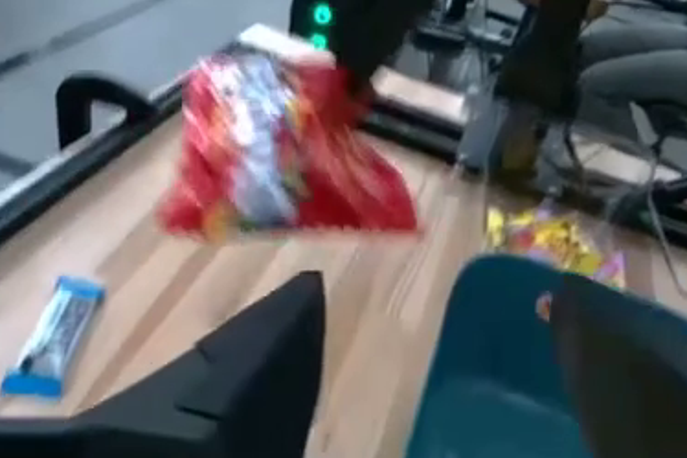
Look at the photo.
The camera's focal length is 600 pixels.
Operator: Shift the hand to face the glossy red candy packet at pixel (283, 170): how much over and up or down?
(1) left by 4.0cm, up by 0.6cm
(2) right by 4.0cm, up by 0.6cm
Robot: 1
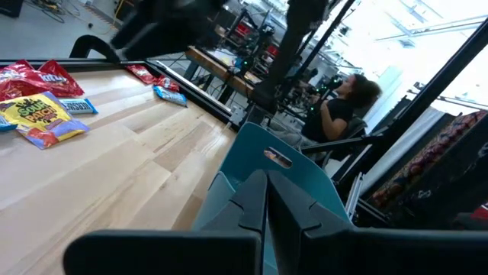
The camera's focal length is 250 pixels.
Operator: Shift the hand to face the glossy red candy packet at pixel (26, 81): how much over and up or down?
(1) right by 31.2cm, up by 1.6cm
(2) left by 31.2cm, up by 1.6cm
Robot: 2
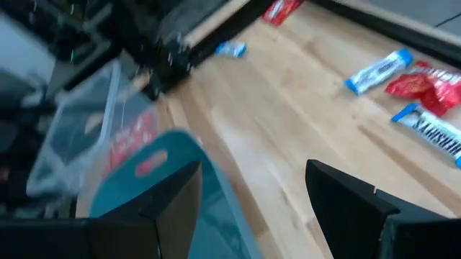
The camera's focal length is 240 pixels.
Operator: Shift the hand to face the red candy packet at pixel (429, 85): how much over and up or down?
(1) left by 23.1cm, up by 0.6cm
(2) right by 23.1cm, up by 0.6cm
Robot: 2
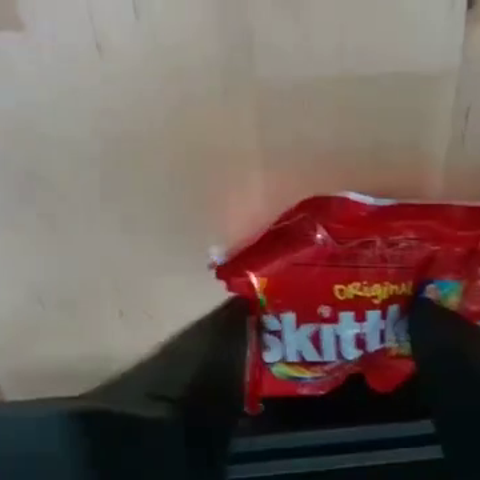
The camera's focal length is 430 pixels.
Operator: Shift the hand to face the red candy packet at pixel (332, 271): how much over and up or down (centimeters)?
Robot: Left by 0.2cm, up by 1.7cm.
